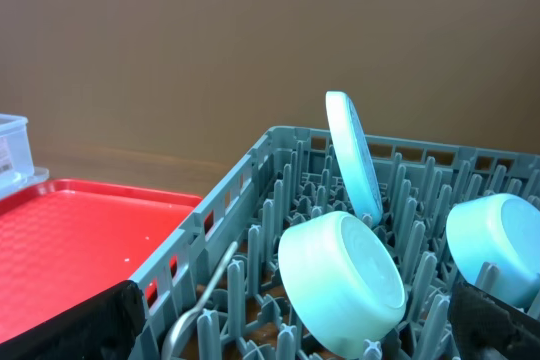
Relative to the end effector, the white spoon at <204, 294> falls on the left.
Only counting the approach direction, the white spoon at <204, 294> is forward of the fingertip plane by 16 centimetres.
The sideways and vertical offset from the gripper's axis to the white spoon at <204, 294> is 9 centimetres left and 16 centimetres down.
